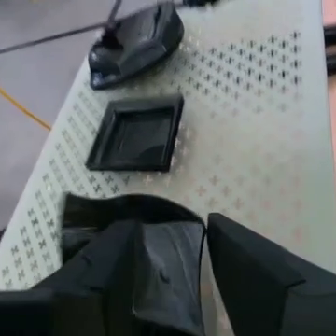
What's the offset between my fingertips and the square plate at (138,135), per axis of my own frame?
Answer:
Left: 0.5 inches, up: 0.2 inches, forward: 4.6 inches
